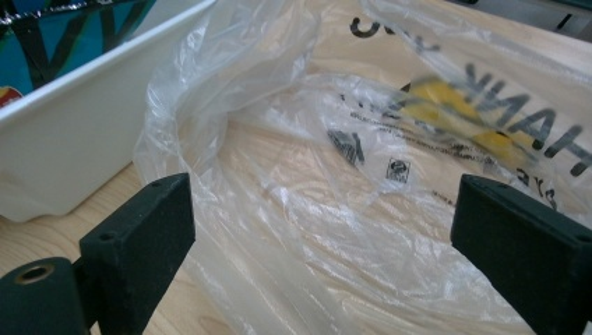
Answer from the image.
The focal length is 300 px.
Please compare pixel (219,70) and pixel (133,257) and say which is nearer to the camera.

pixel (133,257)

I need to know which of pixel (557,92) and pixel (454,87) is farther from the camera.

pixel (454,87)

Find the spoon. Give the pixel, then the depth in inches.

I can't answer that: there isn't a spoon in the photo.

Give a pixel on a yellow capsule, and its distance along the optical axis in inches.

I'd need a view that shows the yellow capsule, and this one doesn't.

how far between the tray at (77,131) and pixel (423,120)

9 inches

Where in the image do you see the plastic bag, and how far from the camera (in inches)?

(349,173), 8 inches

